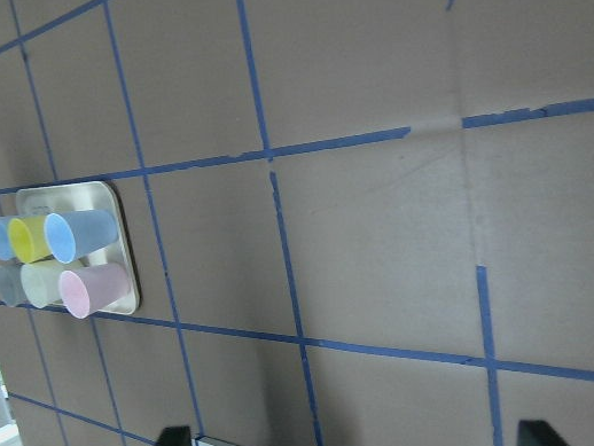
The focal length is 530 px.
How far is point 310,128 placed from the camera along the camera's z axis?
59.1cm

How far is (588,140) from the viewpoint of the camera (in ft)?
1.40

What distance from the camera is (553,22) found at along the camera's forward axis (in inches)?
16.71

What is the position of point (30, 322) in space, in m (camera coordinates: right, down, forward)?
(-0.563, 0.211, 1.134)

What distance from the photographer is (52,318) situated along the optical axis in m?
1.07

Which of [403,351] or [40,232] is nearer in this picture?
[403,351]

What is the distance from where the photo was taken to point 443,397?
56.7cm

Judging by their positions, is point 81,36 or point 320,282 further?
point 81,36

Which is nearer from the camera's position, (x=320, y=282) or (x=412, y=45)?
(x=412, y=45)

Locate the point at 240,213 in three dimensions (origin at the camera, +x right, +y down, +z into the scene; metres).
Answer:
(-0.073, -0.012, 0.686)

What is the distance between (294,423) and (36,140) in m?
0.65

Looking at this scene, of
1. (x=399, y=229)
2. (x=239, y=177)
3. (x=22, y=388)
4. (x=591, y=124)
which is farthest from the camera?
(x=22, y=388)

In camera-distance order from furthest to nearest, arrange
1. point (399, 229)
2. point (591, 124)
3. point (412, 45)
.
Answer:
point (399, 229) → point (412, 45) → point (591, 124)

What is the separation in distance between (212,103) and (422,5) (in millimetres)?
292

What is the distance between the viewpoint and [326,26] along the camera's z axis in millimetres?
550

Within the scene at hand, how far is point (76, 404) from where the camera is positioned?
1101 mm

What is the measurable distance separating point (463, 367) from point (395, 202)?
7.36 inches

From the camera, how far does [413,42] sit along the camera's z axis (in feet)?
1.64

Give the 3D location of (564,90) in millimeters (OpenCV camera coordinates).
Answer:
(220, -109, 430)

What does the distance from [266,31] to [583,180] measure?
36.2 centimetres

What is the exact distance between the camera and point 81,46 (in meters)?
0.80

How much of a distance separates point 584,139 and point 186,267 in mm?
545

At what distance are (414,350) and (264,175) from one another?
0.27 meters
